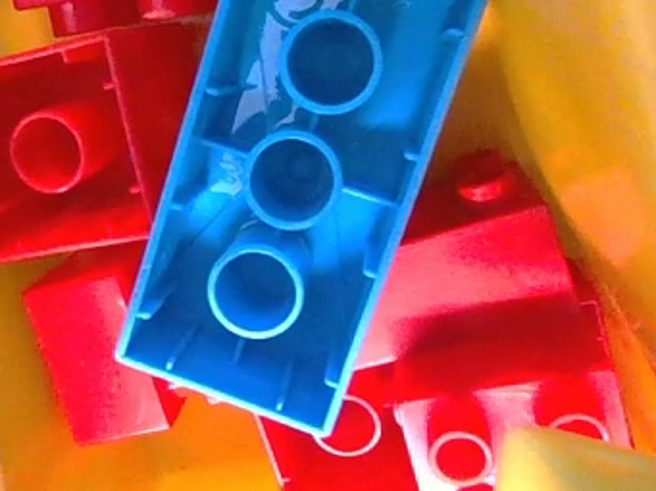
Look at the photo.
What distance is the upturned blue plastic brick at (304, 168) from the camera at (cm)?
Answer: 10.0 centimeters
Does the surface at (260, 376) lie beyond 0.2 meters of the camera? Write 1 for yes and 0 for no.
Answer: 0
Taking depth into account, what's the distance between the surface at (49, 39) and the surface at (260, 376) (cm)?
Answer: 8.7 centimeters
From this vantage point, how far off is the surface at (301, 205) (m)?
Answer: 0.097 meters
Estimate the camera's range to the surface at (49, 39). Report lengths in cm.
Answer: 14.6 centimeters
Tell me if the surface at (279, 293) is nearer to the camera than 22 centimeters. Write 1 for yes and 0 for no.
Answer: 1
